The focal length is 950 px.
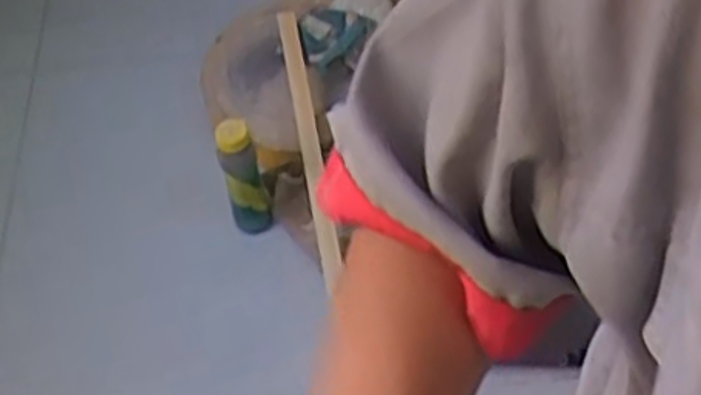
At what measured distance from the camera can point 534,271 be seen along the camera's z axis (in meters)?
0.369

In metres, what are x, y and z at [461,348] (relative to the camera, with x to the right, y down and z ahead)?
(0.046, 0.062, 0.390)

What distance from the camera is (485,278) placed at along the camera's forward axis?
1.199 ft

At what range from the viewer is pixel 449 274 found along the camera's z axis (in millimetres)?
386

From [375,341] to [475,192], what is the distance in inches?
2.79

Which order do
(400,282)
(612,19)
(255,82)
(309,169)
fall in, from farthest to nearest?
1. (255,82)
2. (309,169)
3. (400,282)
4. (612,19)

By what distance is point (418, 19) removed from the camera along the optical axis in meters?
0.402

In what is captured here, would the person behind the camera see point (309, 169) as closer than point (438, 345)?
No

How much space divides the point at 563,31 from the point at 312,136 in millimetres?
1465

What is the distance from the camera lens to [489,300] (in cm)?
37.8

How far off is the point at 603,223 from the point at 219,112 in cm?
163.6

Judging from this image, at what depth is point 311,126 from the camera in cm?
175.6

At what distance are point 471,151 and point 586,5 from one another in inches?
3.68

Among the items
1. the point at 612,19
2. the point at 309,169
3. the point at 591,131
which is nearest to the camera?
the point at 612,19

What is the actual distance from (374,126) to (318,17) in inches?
59.48

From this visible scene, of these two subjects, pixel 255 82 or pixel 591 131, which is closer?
pixel 591 131

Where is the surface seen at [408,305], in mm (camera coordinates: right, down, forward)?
(23, 43, 378)

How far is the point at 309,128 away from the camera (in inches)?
68.84

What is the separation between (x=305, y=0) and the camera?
1958 mm

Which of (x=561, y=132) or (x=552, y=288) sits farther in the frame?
(x=552, y=288)

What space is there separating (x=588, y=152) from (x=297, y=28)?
58.44 inches

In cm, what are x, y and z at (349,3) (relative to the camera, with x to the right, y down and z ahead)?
(-0.2, -39.9, 195.4)

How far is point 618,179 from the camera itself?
12.28 inches
